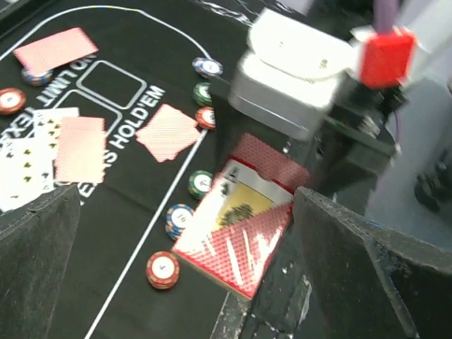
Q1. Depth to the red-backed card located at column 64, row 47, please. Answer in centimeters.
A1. 60.2 centimeters

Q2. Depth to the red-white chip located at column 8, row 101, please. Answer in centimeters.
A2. 52.5 centimeters

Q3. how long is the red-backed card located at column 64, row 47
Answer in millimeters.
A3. 117 millimeters

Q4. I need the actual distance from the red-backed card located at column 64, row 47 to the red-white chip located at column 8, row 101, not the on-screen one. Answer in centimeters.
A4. 13.8 centimeters

